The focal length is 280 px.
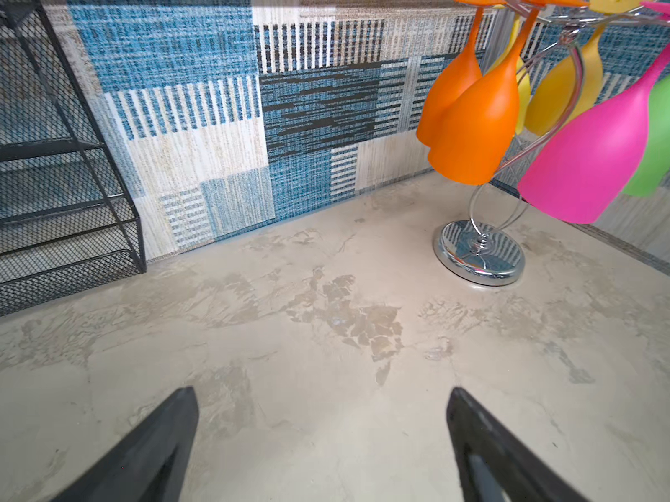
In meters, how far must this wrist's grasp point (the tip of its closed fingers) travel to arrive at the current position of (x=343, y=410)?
0.260

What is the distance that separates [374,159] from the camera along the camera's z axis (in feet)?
2.192

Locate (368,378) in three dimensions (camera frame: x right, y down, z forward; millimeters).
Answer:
(40, 147, 353)

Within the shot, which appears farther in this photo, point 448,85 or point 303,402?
point 448,85

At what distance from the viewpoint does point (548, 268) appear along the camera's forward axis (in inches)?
20.17

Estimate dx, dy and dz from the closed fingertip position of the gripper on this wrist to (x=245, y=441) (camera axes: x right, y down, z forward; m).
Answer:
(-0.090, 0.140, 0.201)

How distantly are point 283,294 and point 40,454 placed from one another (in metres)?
0.304

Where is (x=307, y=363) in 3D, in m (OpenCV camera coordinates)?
(-0.036, 0.134, 0.362)

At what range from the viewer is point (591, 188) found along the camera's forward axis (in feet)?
0.939

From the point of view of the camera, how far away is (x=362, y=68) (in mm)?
529

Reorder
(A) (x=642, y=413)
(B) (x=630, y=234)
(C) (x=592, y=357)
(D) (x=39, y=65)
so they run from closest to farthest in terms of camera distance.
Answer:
(D) (x=39, y=65), (A) (x=642, y=413), (C) (x=592, y=357), (B) (x=630, y=234)

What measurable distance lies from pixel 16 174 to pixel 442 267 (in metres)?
0.618

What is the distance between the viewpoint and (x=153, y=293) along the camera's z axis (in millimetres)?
429

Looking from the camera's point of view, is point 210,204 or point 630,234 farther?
point 630,234

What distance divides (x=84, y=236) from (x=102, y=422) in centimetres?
24.6

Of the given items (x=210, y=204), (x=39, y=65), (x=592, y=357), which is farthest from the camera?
(x=210, y=204)

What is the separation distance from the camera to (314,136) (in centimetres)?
55.1

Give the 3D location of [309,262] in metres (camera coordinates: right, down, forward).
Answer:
(-0.047, 0.019, 0.494)

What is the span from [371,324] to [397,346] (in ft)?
0.146

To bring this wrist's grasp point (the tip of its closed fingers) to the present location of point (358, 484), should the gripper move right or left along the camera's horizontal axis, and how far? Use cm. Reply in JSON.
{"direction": "right", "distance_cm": 2.6}

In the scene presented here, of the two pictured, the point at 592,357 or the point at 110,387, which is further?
the point at 592,357

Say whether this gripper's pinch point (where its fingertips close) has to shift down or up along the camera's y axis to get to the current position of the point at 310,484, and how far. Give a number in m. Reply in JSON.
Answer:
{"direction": "down", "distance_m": 0.163}

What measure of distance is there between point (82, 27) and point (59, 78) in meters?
0.066

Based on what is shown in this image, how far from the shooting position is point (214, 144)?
455 millimetres

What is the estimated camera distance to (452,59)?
2.080 ft

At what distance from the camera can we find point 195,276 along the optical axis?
0.458 meters

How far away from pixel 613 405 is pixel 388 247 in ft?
1.116
